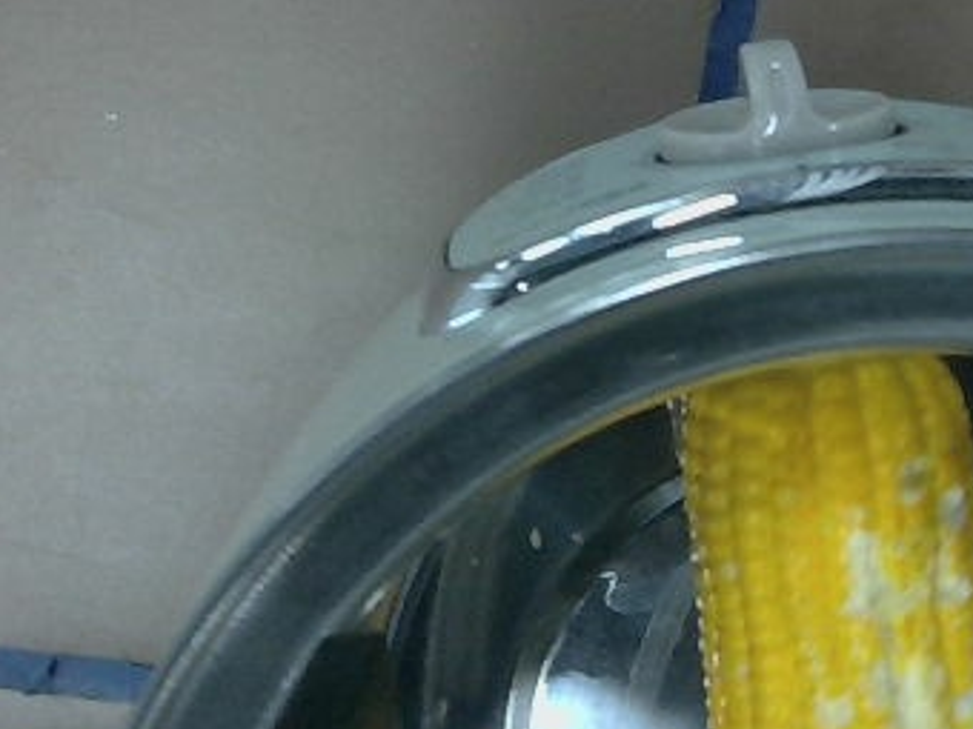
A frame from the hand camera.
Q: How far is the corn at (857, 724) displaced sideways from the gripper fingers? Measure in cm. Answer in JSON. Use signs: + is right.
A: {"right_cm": 1.6}
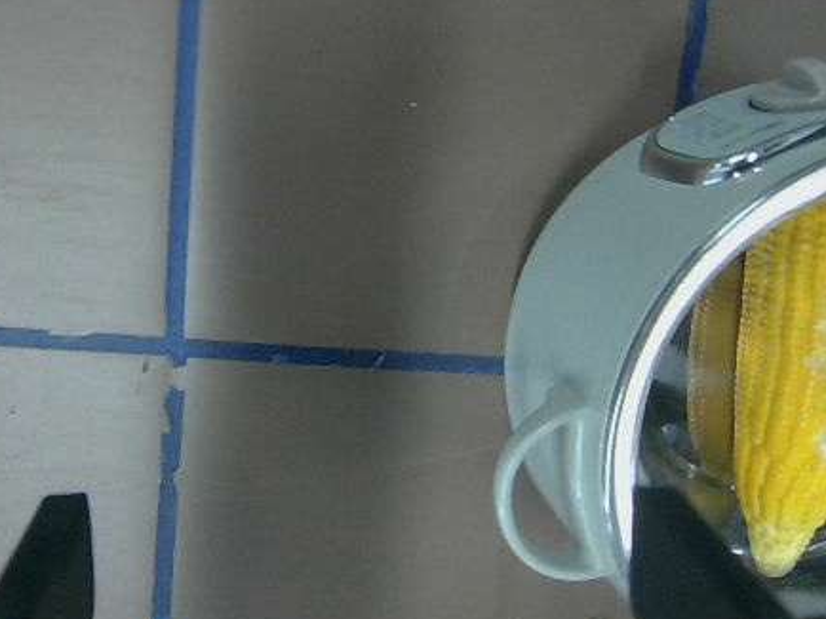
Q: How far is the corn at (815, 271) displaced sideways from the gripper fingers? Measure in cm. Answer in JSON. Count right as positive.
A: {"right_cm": 19.9}
